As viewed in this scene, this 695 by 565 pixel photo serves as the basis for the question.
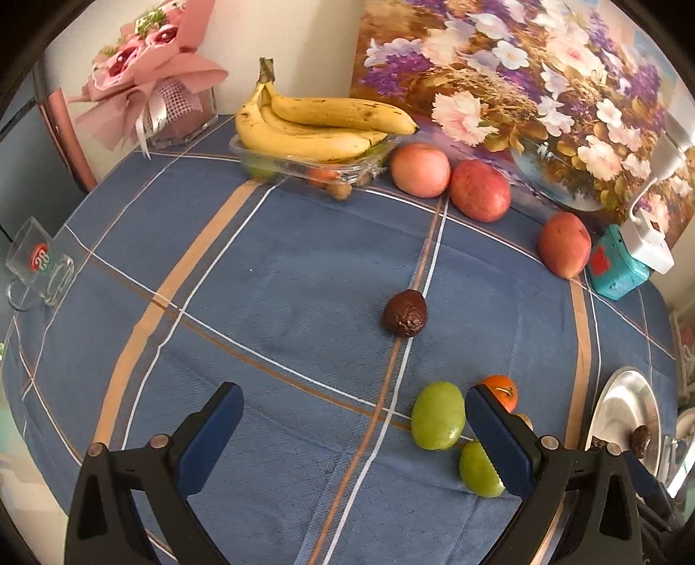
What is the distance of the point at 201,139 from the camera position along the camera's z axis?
0.349 m

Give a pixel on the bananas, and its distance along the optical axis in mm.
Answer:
[317,126], 255 mm

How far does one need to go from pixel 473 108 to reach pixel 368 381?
0.323 metres

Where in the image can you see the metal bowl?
[626,409]

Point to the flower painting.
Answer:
(521, 78)

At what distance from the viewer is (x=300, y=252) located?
24.1cm

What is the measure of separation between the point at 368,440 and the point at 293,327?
0.341 ft

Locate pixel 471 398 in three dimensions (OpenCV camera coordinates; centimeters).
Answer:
(4.9, 3.8, 9.7)

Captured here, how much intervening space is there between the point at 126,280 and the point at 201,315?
124 millimetres

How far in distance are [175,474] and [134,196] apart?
0.419 meters

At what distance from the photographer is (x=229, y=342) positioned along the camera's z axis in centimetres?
19.8

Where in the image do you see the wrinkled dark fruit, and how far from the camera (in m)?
[405,314], 0.193 m

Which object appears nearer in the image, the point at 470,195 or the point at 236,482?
the point at 236,482

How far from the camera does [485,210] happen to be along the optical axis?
25.7 cm

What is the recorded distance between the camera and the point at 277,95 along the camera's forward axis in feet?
0.772

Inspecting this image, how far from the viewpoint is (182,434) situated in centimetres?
6.3

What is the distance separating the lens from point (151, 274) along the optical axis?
221 mm

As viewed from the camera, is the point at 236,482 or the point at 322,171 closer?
the point at 236,482

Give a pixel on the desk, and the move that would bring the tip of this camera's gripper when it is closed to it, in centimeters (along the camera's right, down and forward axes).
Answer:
(282, 270), offset (-6.1, -6.6, 10.1)

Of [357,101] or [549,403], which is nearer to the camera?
[549,403]

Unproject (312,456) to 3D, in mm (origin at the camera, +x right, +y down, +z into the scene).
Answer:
(-27, 106, 165)

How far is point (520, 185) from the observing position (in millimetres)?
278
